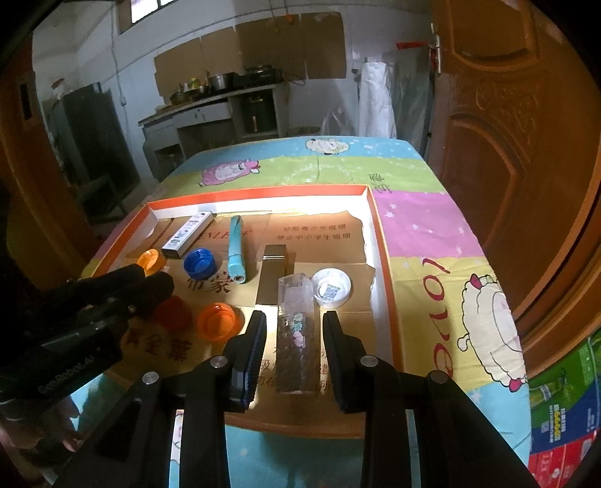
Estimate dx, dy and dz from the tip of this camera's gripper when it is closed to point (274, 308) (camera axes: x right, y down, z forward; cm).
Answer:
(-1.6, -0.1, 2.8)

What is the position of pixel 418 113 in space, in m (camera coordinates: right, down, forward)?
(0.763, -0.897, 1.092)

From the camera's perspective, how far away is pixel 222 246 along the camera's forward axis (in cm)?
23.2

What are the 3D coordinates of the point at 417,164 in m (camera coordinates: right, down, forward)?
(0.215, -0.163, 0.347)

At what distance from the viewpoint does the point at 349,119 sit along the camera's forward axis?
64.06 inches

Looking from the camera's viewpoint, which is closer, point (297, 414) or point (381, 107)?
point (297, 414)

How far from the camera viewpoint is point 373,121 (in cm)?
112.7

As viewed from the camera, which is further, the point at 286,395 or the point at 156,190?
the point at 156,190

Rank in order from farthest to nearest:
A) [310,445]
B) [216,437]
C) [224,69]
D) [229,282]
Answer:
[224,69] > [229,282] > [310,445] > [216,437]

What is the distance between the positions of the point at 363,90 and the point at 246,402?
1471 mm

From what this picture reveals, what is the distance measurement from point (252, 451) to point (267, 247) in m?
0.15

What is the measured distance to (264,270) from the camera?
17.6cm

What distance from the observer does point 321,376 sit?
0.14 meters

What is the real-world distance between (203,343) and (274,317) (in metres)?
0.06

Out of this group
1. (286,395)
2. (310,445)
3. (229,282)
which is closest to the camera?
(310,445)

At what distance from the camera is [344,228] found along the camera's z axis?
0.23 meters

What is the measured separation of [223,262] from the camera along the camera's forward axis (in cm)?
21.2

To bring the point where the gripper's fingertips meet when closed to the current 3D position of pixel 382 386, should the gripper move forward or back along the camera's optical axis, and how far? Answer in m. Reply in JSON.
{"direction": "back", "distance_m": 0.065}

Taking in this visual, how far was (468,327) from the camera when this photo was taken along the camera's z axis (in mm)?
142

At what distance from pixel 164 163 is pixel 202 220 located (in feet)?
6.64

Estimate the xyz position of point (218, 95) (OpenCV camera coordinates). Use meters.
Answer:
(-0.532, -1.112, 1.247)

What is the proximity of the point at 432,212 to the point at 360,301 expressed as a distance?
0.546 ft

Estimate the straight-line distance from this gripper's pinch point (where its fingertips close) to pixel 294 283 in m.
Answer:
0.04

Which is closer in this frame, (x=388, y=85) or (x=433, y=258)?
(x=433, y=258)

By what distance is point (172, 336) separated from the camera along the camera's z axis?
16.4 cm

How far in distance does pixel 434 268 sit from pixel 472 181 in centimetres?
59.7

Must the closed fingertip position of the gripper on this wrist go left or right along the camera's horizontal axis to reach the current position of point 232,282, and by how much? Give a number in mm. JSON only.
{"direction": "left", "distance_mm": 56}
